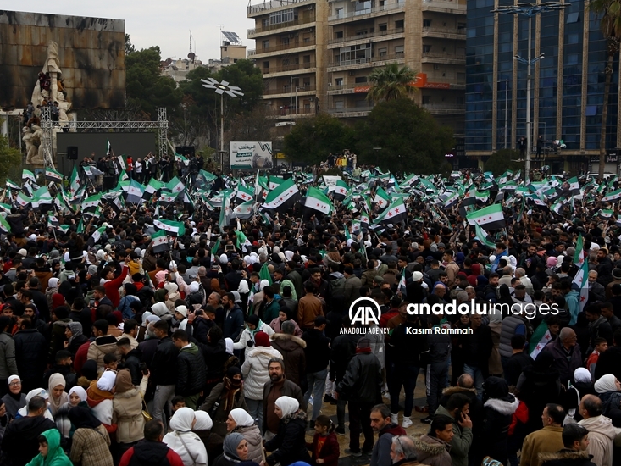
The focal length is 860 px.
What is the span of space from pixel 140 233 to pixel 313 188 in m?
4.02

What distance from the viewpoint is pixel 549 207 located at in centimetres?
2546

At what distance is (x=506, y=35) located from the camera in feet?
256

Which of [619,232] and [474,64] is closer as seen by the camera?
[619,232]

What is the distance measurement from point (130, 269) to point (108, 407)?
18.6 feet

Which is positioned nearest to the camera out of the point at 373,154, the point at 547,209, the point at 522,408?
the point at 522,408

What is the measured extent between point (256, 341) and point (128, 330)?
4.71ft

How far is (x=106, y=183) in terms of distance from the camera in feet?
114

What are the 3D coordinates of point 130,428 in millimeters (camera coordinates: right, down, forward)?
(-1623, 1757, 7633)

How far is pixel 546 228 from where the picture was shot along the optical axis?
19.7 metres

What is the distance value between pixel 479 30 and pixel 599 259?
69.8 metres

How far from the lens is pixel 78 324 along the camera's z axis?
31.8 feet

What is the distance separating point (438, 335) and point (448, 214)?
1616 centimetres

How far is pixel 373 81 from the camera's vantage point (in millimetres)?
78589

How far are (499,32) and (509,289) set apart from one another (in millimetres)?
70911

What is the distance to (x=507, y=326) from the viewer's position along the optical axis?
9653mm

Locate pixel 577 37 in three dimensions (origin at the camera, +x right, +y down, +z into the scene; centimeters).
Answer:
(2247, -1647, 7365)

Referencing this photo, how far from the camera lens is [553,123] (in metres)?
76.0

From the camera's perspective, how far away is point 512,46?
77554 mm

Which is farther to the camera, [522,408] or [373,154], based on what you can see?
[373,154]

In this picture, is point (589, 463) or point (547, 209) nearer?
point (589, 463)

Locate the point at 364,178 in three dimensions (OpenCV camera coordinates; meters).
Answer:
(2.32, -2.34, 36.96)

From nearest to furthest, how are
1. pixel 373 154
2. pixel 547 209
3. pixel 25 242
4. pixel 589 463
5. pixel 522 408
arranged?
pixel 589 463, pixel 522 408, pixel 25 242, pixel 547 209, pixel 373 154
